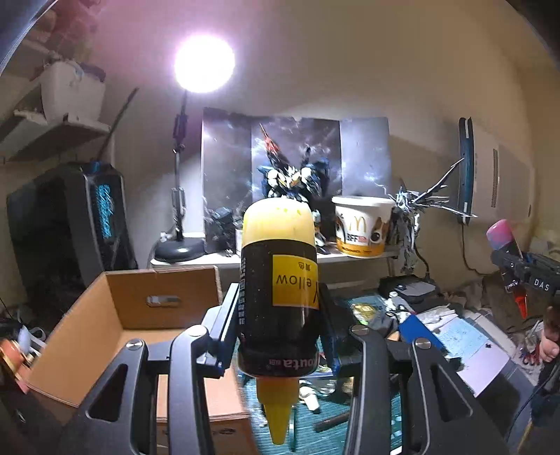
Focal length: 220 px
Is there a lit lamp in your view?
Yes, a round lamp is glowing brightly near the wall.

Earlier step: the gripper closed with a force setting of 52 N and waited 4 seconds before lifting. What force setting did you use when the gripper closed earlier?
It was 52 N.

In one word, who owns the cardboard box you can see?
Unknown

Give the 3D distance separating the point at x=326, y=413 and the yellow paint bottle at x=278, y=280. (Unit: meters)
0.303 meters

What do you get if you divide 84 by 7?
Dividing 84 by 7 gives 12.

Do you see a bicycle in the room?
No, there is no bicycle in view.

